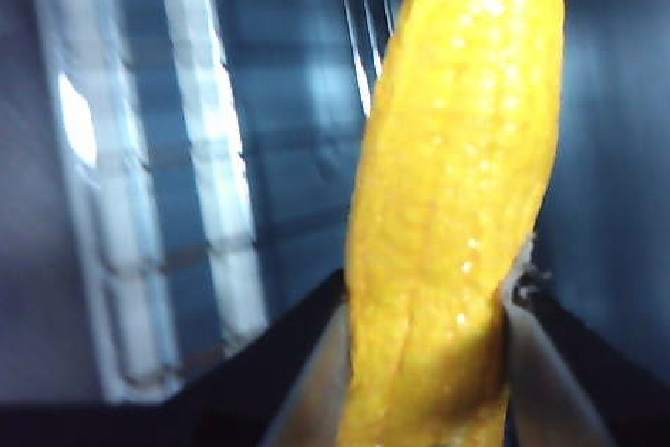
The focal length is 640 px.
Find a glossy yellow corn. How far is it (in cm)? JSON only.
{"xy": [461, 137], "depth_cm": 11.2}
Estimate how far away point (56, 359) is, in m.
0.191
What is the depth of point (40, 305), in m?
0.189
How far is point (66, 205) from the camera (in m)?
0.199
